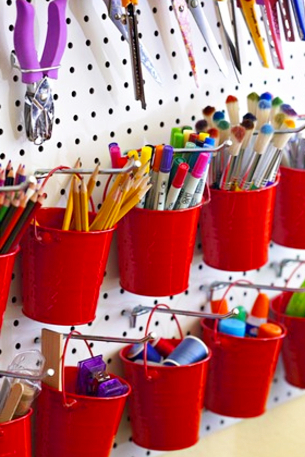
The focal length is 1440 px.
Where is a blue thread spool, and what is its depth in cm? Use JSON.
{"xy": [187, 352], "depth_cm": 161.5}
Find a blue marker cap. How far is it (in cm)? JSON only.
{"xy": [232, 327], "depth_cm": 168.9}
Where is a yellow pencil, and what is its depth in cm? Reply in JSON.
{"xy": [69, 207], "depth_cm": 145.4}
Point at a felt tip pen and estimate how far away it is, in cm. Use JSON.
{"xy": [163, 178], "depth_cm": 150.2}
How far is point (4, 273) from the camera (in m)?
1.388
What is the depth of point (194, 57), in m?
1.630
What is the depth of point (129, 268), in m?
1.562
